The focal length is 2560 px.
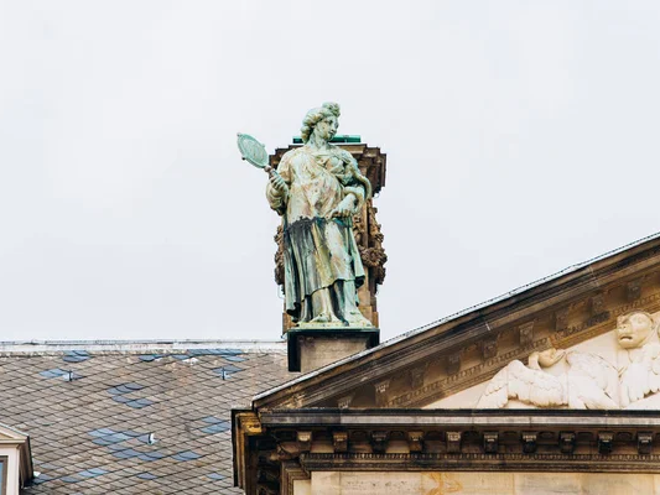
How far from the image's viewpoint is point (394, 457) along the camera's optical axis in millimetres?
33974

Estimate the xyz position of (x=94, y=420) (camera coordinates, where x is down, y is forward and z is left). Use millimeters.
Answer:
(2842, 42167, 3870)

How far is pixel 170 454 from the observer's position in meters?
40.8

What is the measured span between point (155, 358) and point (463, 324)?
466 inches

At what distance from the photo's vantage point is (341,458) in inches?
1337

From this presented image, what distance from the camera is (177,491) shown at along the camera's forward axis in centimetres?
3918

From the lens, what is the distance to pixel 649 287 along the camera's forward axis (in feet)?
116

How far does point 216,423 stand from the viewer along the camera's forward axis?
42.2 meters

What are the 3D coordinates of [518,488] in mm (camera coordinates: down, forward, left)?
(3175, 33827, -2481)

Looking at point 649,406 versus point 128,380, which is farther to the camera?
point 128,380

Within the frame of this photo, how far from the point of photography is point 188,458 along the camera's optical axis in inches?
1600

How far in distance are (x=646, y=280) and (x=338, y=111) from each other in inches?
225

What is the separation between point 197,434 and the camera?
41676 mm

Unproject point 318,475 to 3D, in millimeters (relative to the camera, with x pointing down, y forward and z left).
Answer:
(3023, 33937, 147)

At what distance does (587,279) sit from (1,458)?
9.37 metres

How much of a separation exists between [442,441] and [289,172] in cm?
529

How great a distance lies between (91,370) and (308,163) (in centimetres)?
893

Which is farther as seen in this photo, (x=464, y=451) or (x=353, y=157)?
(x=353, y=157)

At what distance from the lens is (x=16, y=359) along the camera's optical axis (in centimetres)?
4513

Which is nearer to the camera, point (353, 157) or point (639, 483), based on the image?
point (639, 483)

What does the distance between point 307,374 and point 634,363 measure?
4.44 metres
